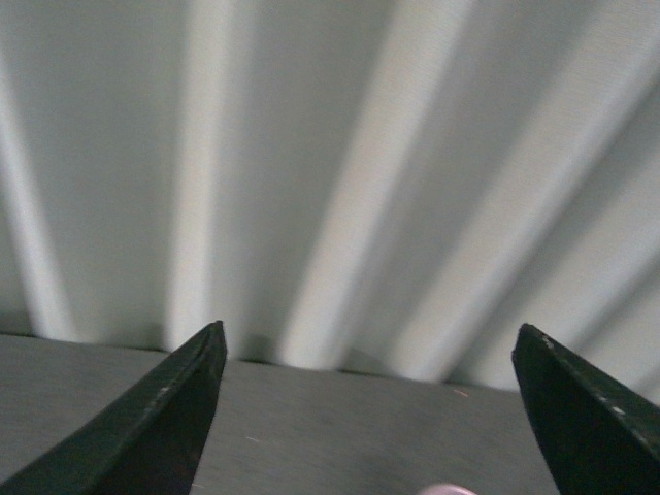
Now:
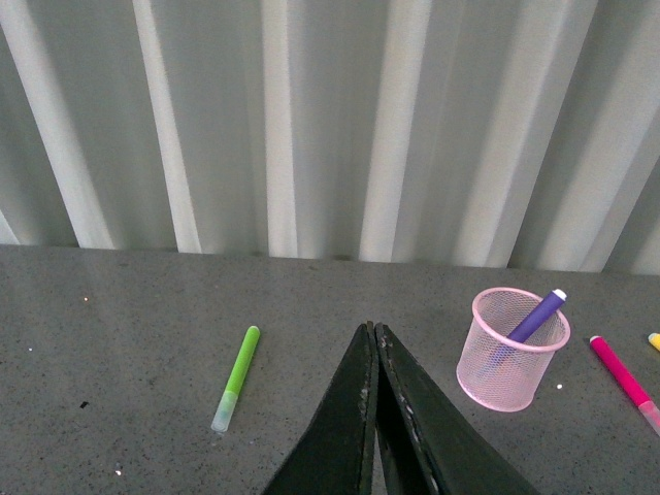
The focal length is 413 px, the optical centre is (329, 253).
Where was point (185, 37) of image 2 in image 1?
[48, 80]
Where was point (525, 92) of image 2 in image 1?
[506, 221]
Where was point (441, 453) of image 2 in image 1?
on the gripper
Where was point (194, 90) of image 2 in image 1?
[63, 152]
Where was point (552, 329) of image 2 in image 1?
out of view
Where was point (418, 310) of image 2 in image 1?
[341, 457]
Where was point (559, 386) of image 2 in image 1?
out of view
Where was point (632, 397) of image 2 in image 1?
out of view
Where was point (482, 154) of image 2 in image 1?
[441, 268]
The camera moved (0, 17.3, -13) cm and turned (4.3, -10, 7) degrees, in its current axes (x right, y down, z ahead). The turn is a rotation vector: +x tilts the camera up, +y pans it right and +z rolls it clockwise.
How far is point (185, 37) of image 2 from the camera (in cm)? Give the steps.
Same point in image 1: (48, 80)
Lens distortion: small
With the camera's turn undone = (48, 80) rotated by (-4.3, 10, -7) degrees = (134, 157)
Parallax in y = 157 - 37 = 120 px
Pixels from centre = 157 - 253 = -96 px
Depth = (focal length * move down - pixels from centre * move ahead) / parallax = (413 * 17.3 - (-96) * (-13)) / 120 = (7144.9 - 1248) / 120 = 5896.9 / 120 = 49.1 cm
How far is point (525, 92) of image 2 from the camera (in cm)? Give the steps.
Same point in image 1: (506, 221)
Lens distortion: small
With the camera's turn undone = (506, 221) rotated by (-4.3, 10, -7) degrees = (594, 223)
Parallax in y = 223 - 92 = 131 px
Pixels from centre = 223 - 253 = -30 px
Depth = (focal length * move down - pixels from centre * move ahead) / parallax = (413 * 17.3 - (-30) * (-13)) / 131 = (7144.9 - 390) / 131 = 6754.9 / 131 = 51.6 cm
